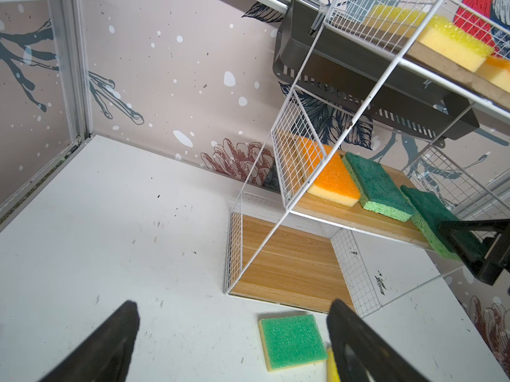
<question>Starting at the hidden dark green sponge at (433, 212) in the picture, which direction, left or right, leads horizontally to the yellow sponge at (333, 186)?</question>
<answer>Left.</answer>
<question>To retreat from the yellow sponge at (333, 186), should a gripper at the image's centre head left or right in the picture?</question>
<answer>Left.</answer>
<question>After a vertical cut through the gripper's center, which piece, right or left, should I keep to hold on to the hidden dark green sponge at (433, 212)?</question>
<answer>Right.</answer>
